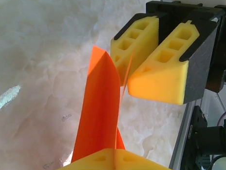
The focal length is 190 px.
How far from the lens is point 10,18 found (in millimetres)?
200

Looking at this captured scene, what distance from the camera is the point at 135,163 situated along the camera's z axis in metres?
0.075

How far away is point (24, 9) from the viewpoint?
0.702ft

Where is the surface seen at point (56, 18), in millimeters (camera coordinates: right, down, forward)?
(-72, -84, 245)

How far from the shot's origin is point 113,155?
0.082 m

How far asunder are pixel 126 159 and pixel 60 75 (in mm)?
168

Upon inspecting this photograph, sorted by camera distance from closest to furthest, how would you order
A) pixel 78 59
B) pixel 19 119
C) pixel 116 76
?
pixel 116 76 < pixel 19 119 < pixel 78 59

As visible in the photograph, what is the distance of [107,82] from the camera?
118mm

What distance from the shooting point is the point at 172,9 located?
0.468ft

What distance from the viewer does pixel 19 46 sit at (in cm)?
20.0

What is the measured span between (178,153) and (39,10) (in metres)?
0.360

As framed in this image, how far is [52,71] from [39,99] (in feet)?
0.124

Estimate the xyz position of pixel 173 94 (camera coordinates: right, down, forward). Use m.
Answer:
(0.037, 0.006, 0.115)

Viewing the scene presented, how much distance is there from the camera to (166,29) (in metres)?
0.142

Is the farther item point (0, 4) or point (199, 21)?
point (0, 4)

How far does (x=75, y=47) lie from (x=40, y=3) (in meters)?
0.065

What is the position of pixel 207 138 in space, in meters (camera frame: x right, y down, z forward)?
(0.206, 0.116, 0.414)

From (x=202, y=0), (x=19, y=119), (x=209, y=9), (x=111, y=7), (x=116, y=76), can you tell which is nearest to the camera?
(x=116, y=76)

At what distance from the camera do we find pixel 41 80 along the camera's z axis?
20.9cm

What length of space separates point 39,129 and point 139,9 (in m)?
0.333

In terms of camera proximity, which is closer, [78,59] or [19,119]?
[19,119]

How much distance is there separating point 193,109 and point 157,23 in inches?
16.77

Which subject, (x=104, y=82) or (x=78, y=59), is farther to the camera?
(x=78, y=59)
